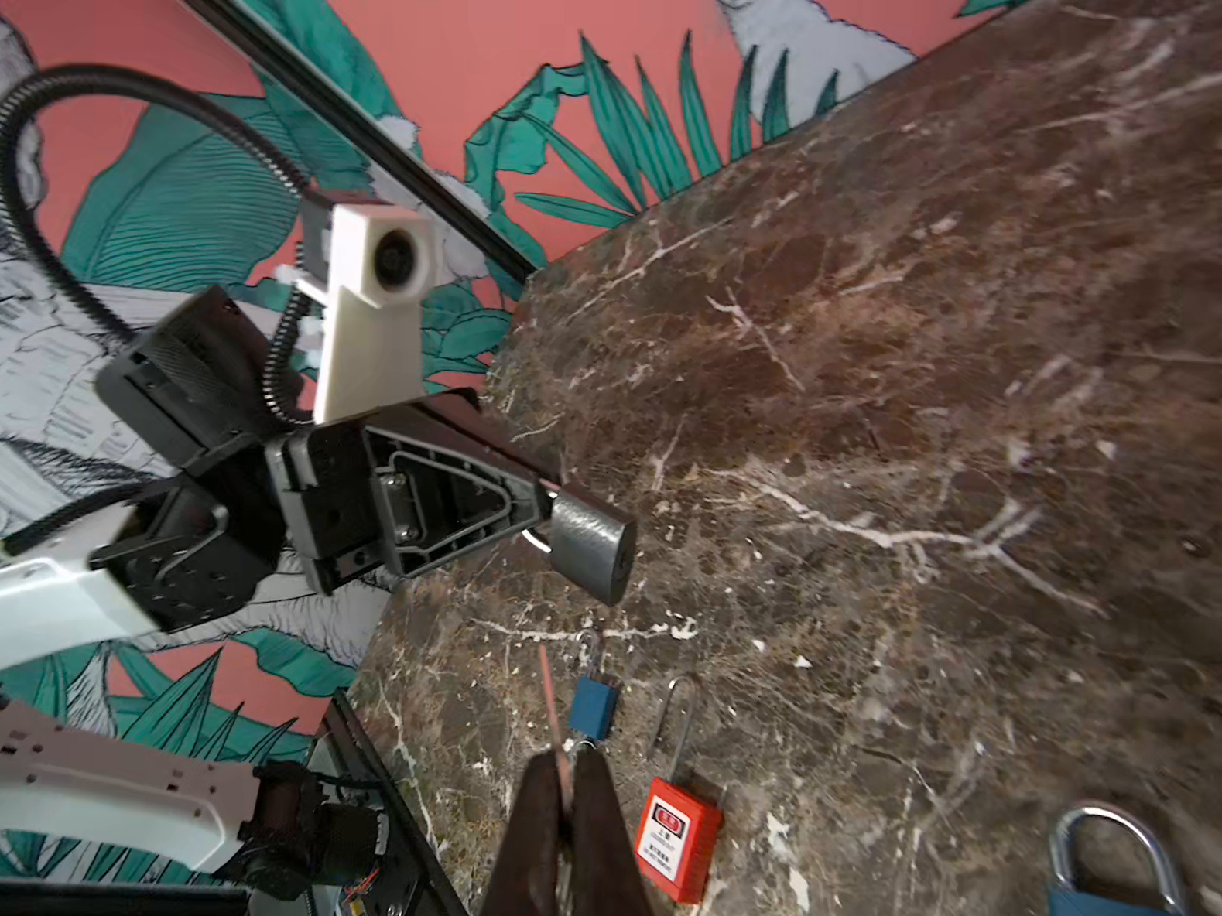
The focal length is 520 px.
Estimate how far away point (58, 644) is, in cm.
28.2
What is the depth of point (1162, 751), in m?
0.185
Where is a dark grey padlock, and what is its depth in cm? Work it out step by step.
Location: (590, 543)
Edge pixels: (548, 523), (632, 567)
Apparent span = sqrt((632 - 548)^2 + (567 - 523)^2) = 95 px
Actual span: about 3.1 cm
Distance = focal length * actual span / apparent span = 520 * 3.1 / 95 = 17.0 cm
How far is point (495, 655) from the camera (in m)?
0.520
